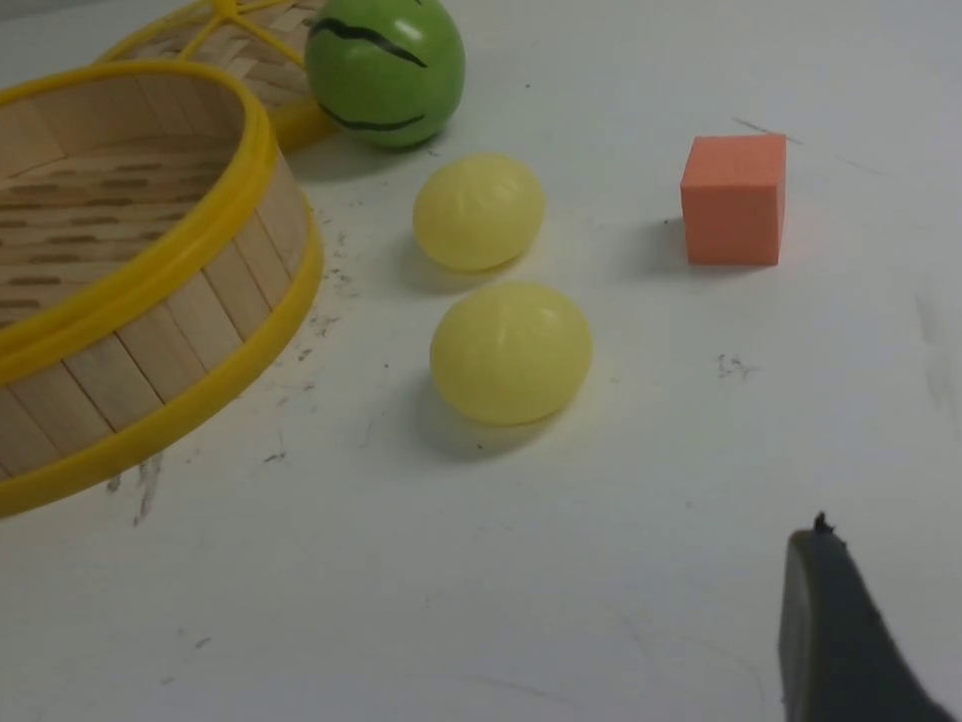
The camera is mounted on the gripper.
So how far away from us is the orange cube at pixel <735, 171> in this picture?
Seen from the camera, the orange cube at pixel <735, 171> lies at a depth of 0.321 m.

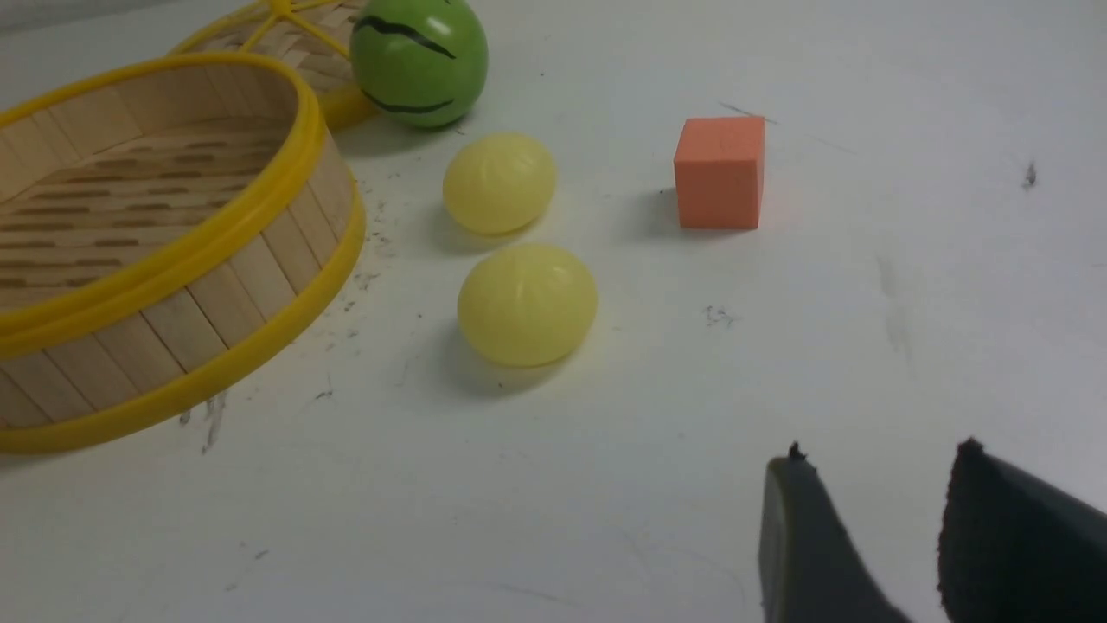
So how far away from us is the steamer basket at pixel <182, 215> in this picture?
Seen from the camera, the steamer basket at pixel <182, 215> lies at a depth of 0.382 m.

